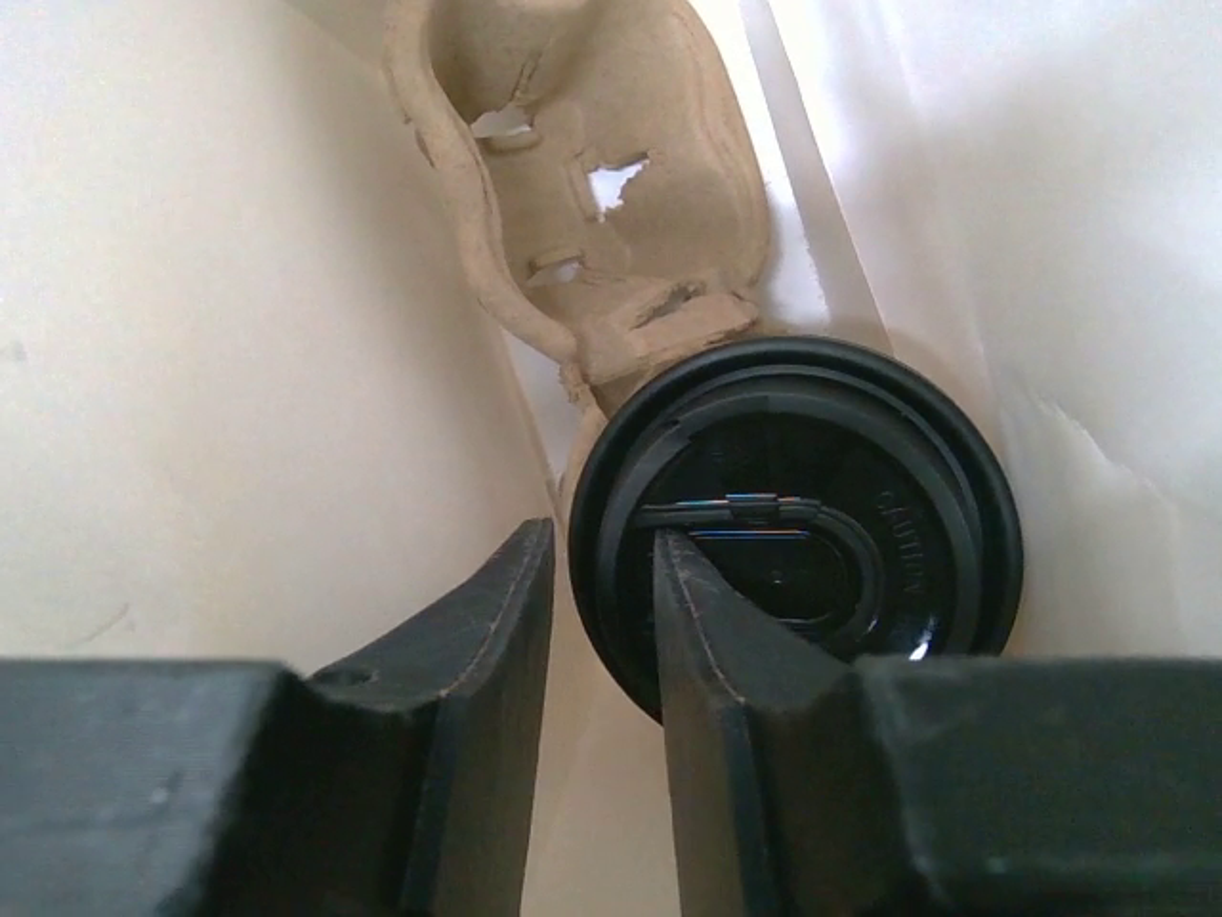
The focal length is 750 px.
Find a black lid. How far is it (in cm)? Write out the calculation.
Location: (846, 497)
Edges: (571, 553), (1000, 472)
Size in the image = √((1000 - 571)² + (553 - 472)²) = 437 px
Actual size ≈ 8.2 cm
Depth = focal length · actual size / size in the image = 750 · 8.2 / 437 = 14.1 cm
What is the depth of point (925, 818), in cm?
3.4
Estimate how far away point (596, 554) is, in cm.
14.5
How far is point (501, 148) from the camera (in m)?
0.208
